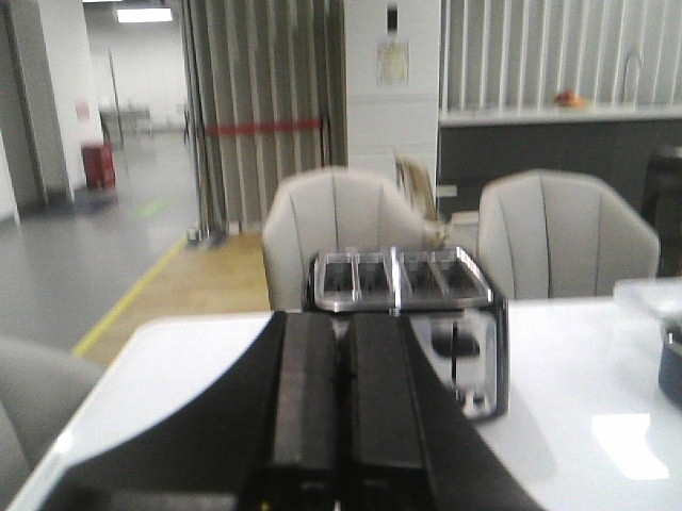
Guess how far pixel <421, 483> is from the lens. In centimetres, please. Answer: Estimated at 7.0 centimetres.
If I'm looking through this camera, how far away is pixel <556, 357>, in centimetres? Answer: 84.1 centimetres.
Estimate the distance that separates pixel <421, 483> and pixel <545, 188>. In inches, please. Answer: Best guess: 63.4 inches.
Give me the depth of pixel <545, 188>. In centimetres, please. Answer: It's 155.8 centimetres away.
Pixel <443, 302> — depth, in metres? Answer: 0.634 metres, roughly.
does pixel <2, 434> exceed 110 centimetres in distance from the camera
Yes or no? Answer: no
